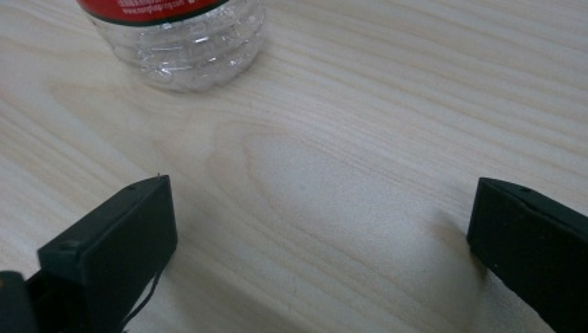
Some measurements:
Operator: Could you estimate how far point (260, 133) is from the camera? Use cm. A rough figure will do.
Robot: ~11 cm
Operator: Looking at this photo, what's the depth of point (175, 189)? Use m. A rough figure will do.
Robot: ~0.10 m
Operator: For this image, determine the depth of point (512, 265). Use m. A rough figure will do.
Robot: ~0.07 m
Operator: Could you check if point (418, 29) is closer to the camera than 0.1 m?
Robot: No
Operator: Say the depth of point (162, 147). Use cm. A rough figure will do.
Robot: ~11 cm
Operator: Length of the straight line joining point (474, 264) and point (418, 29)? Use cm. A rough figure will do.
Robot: ~11 cm
